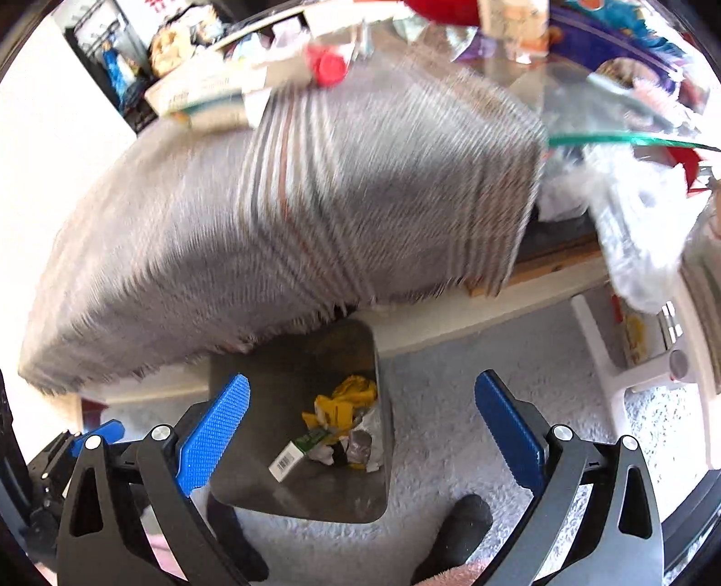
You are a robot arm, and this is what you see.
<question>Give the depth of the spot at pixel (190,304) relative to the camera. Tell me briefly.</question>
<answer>About 179 millimetres.</answer>
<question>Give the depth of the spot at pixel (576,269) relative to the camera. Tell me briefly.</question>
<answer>About 400 millimetres.</answer>
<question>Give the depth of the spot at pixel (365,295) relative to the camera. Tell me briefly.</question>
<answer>About 220 millimetres.</answer>
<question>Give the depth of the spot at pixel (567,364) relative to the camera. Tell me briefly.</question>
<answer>About 376 millimetres.</answer>
